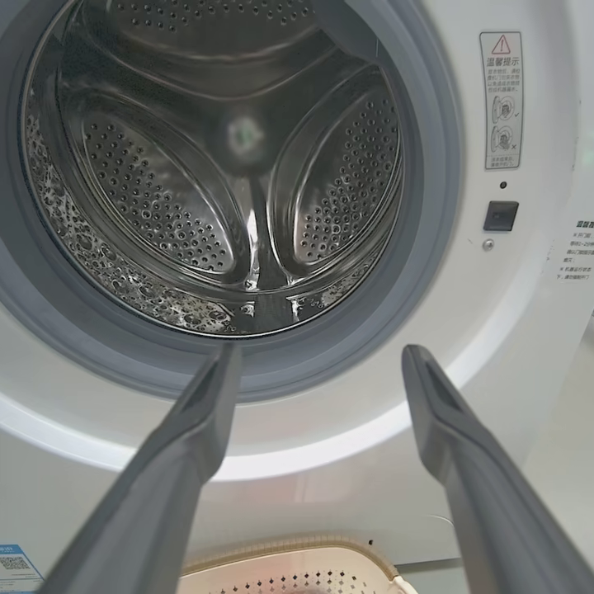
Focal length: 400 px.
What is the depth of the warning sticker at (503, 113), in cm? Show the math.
True size ≈ 7.6 cm
Endpoints: (500, 32), (506, 167)
Size in pixels = √((506 - 500)² + (167 - 32)²) = 135 px
Depth = focal length × true size / size in pixels = 400 × 7.6 / 135 = 22.5 cm
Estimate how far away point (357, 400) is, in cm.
34.5
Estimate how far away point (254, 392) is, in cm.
32.2
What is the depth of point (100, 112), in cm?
50.0
